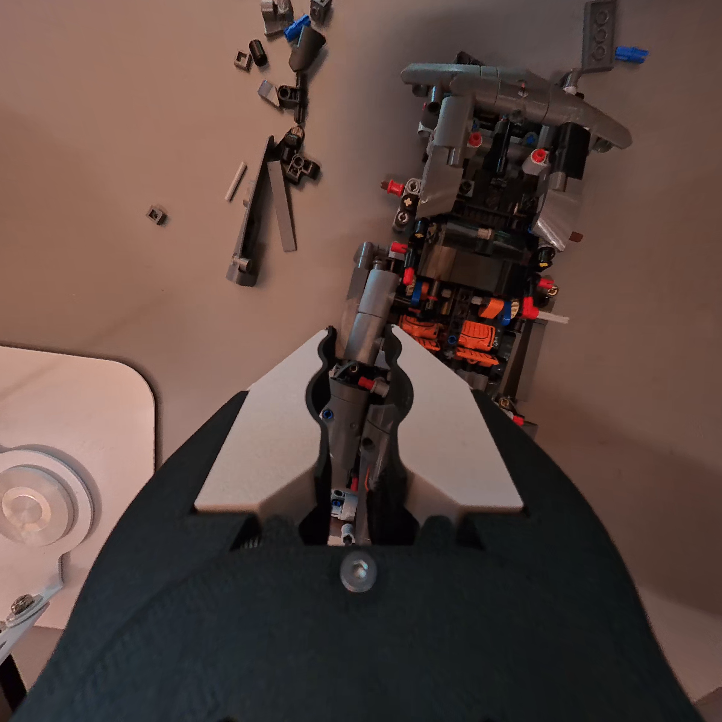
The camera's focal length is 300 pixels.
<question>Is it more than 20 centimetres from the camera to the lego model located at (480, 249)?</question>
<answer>no</answer>
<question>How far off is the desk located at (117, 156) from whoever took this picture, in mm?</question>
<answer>183 millimetres or so.</answer>
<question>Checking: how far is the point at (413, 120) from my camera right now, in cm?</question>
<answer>It's about 17.6 centimetres away.</answer>
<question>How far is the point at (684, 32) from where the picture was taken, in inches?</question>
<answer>I'd estimate 6.5 inches.</answer>
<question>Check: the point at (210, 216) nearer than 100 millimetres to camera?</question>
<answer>no</answer>
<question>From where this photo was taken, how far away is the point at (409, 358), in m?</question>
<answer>I'd say 0.108 metres.</answer>
